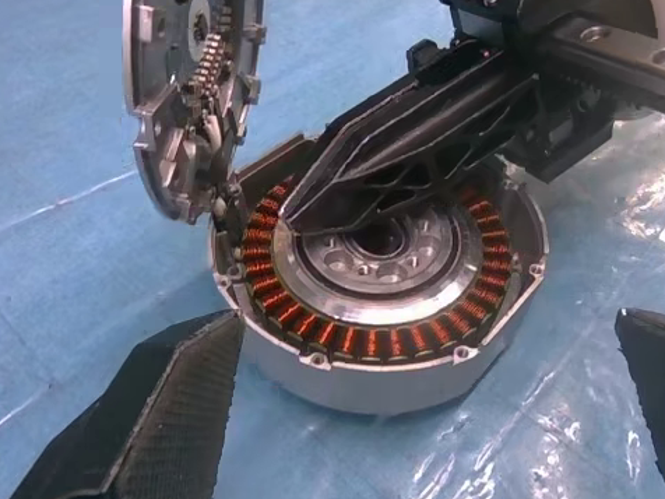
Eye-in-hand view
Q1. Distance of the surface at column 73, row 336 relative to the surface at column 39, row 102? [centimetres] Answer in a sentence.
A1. The 3D distance between the surface at column 39, row 102 and the surface at column 73, row 336 comes to 13.3 centimetres.

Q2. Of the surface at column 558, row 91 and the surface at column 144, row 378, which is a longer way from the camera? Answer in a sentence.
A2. Of the surface at column 558, row 91 and the surface at column 144, row 378, the one farther from the camera is the surface at column 558, row 91.

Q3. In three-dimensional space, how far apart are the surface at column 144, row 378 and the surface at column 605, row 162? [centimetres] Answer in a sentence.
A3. The surface at column 605, row 162 lies at a distance from the surface at column 144, row 378 of about 19.7 centimetres.

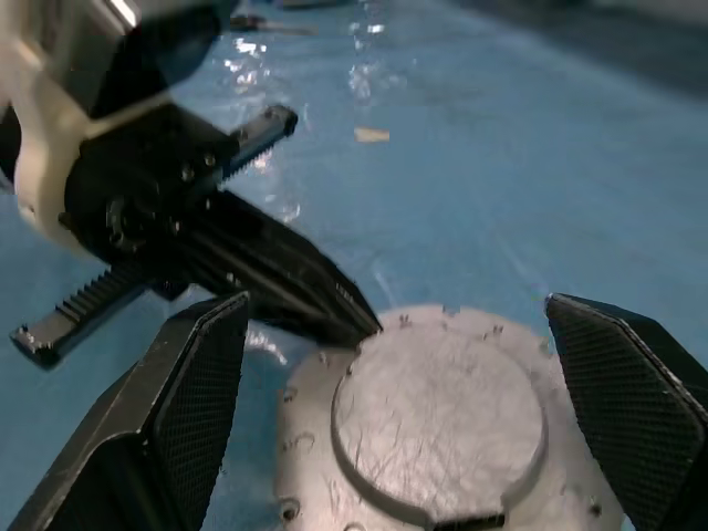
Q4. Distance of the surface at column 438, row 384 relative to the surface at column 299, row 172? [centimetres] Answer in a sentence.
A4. The 3D distance between the surface at column 299, row 172 and the surface at column 438, row 384 comes to 21.7 centimetres.

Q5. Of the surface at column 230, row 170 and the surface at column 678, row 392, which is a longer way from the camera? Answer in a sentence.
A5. Of the surface at column 230, row 170 and the surface at column 678, row 392, the one farther from the camera is the surface at column 230, row 170.

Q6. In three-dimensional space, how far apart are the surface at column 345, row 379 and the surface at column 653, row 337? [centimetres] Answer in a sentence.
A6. The surface at column 653, row 337 lies at a distance from the surface at column 345, row 379 of about 6.7 centimetres.

